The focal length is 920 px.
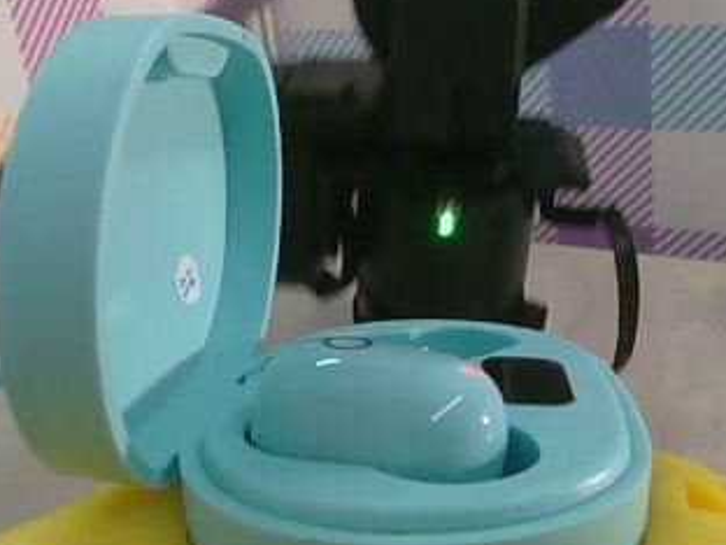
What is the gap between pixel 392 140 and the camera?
25.5cm

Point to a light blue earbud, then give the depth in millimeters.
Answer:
[378,415], 69 millimeters

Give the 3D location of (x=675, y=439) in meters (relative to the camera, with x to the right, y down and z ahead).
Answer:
(0.171, 0.090, 0.502)

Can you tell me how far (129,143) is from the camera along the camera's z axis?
82mm

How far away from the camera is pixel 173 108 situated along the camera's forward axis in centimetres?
9.0

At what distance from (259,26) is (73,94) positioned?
840 mm

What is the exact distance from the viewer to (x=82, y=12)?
72.3 centimetres

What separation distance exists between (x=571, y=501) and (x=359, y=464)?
15 millimetres

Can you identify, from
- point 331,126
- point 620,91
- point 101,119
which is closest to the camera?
point 101,119

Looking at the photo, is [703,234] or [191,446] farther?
[703,234]

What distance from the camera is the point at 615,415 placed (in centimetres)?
7.8

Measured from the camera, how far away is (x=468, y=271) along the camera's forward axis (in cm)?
27.2

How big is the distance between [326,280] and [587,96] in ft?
1.743

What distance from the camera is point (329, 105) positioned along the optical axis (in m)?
0.259

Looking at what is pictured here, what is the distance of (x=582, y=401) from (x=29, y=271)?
4.7 centimetres

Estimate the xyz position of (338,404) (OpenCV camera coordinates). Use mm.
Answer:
(-2, 10, 70)

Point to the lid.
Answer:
(126, 241)

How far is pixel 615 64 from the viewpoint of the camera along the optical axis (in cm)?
73.5

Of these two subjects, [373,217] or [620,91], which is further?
[620,91]
